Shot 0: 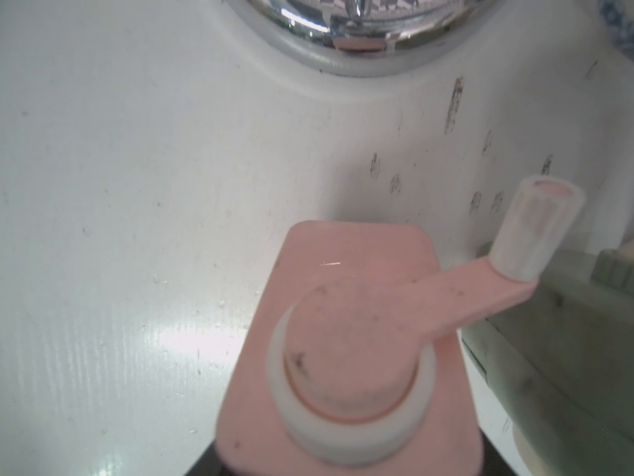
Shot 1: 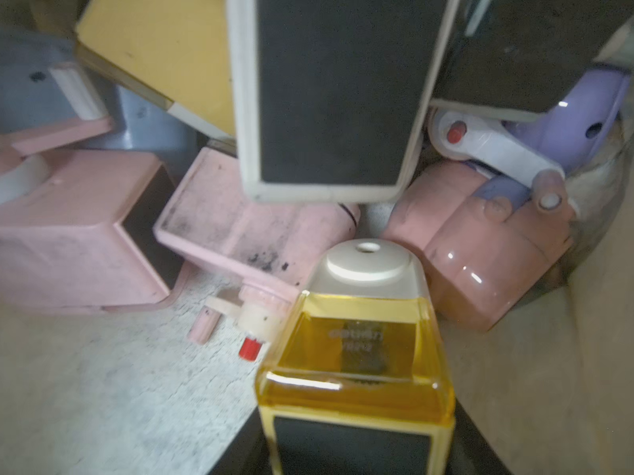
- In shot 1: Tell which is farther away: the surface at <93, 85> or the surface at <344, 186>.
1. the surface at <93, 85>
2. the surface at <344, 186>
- 1
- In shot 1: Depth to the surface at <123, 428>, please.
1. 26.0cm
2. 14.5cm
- 2
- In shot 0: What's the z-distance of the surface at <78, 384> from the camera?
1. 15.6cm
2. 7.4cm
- 1
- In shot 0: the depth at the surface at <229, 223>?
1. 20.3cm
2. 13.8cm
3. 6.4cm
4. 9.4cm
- 2
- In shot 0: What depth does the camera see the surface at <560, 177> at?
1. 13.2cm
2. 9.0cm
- 1
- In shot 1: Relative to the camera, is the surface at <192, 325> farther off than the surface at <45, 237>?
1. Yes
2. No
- 1
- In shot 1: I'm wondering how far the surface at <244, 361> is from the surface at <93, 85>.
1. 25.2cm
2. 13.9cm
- 2
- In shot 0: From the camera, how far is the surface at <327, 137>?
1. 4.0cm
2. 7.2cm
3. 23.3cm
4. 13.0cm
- 4
